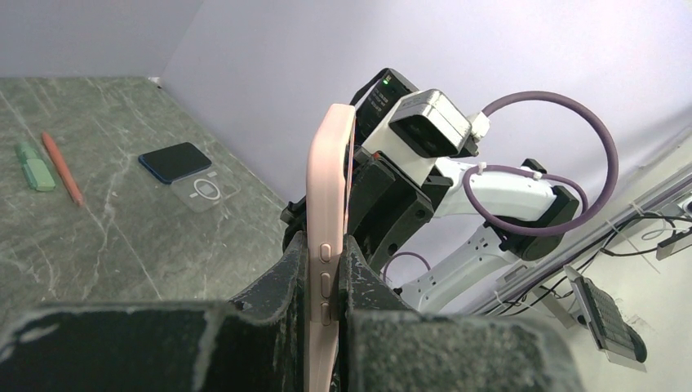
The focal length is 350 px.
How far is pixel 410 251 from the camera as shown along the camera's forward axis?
2.988 ft

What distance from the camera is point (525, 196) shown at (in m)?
0.443

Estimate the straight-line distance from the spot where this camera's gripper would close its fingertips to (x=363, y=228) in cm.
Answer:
11.6

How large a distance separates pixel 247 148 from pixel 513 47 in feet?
2.135

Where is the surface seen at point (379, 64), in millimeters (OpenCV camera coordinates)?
(77, -295, 779)

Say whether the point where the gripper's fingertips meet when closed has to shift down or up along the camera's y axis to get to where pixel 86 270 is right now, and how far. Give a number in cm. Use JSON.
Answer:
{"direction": "down", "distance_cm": 7.2}

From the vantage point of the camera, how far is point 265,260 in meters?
0.672

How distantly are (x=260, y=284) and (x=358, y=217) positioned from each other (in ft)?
0.521

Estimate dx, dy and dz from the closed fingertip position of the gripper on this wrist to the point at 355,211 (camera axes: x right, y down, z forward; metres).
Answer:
(0.013, -0.008, 0.095)

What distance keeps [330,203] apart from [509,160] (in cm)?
79.1

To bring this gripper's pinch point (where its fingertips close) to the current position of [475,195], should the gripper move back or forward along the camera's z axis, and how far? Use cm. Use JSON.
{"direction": "forward", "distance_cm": 26.9}

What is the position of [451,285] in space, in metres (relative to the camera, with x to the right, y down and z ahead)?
(0.169, 0.138, 0.557)

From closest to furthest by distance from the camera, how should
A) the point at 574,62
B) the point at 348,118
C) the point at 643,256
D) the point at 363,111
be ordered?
the point at 348,118 < the point at 363,111 < the point at 574,62 < the point at 643,256

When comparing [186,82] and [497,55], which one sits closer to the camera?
[497,55]

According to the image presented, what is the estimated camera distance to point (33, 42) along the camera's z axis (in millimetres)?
551

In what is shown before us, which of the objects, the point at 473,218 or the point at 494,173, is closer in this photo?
the point at 494,173

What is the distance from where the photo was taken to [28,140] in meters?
0.500

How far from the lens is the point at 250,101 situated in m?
0.862

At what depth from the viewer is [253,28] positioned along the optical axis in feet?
2.643

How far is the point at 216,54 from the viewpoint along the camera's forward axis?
2.758ft

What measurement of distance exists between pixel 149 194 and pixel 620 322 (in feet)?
3.517

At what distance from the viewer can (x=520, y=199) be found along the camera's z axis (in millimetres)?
444

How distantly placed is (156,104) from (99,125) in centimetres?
18.1

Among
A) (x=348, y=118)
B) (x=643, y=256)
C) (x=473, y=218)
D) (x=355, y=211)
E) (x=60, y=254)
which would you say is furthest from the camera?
(x=643, y=256)

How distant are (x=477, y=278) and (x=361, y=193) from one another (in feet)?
1.238

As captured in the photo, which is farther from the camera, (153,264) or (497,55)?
(497,55)

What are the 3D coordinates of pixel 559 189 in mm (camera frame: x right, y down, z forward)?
(278, -11, 454)
